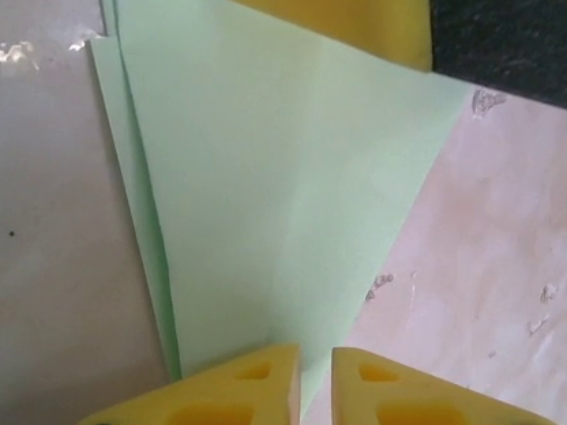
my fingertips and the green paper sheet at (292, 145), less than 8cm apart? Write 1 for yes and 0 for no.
1
